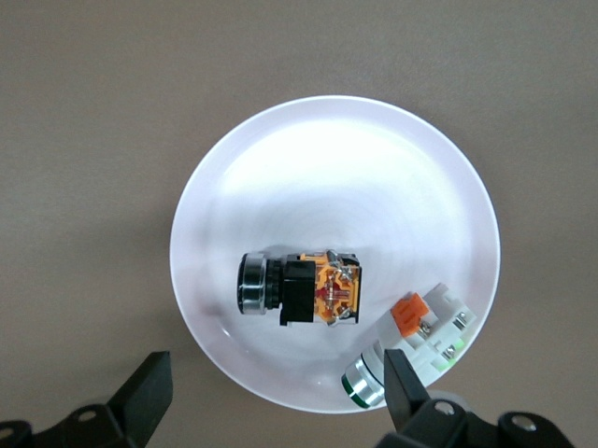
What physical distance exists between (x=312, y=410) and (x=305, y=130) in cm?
16.8

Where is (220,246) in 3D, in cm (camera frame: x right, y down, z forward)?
(-4.9, 1.3, 21.9)

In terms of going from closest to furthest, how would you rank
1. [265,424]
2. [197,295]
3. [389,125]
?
[389,125] → [197,295] → [265,424]

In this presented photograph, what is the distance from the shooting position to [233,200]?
21.4 cm

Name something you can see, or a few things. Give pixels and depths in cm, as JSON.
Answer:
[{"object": "switch", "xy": [299, 290], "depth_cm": 19.5}, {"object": "plate", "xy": [336, 178], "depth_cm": 21.0}]

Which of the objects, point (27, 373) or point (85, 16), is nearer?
point (85, 16)

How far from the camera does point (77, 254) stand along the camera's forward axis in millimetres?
225

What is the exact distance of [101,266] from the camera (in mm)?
226

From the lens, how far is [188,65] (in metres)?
0.204

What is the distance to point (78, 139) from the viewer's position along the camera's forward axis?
0.213 meters

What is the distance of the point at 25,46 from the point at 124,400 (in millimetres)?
209

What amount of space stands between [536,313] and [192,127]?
236mm

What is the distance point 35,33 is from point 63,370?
0.686 ft

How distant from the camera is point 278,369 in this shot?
229mm

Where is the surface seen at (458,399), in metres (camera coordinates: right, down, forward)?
(0.101, 0.112, 0.231)

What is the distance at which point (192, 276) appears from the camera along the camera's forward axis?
0.713 feet

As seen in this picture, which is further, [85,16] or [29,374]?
[29,374]

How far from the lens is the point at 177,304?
0.229 m
